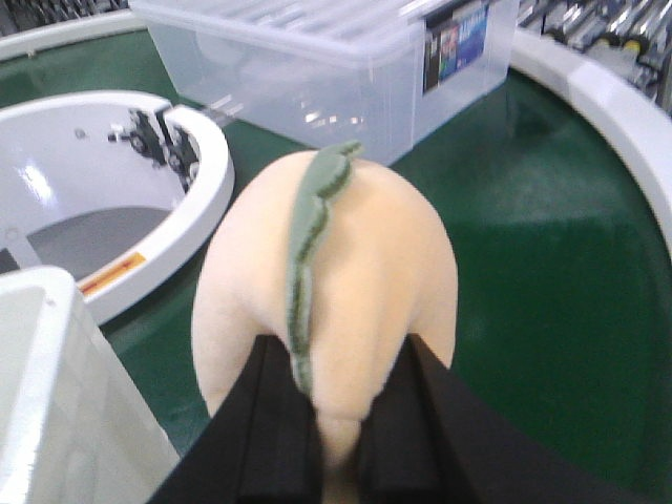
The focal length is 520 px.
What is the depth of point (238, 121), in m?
0.86
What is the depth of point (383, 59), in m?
0.60
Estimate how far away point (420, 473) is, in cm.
8.1
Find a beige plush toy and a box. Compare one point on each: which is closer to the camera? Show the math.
Beige plush toy: pixel (341, 293), depth ≈ 10.1 cm
Box: pixel (320, 72), depth ≈ 68.5 cm
Compare the depths: 10.1 < 68.5
Closer to the camera: beige plush toy
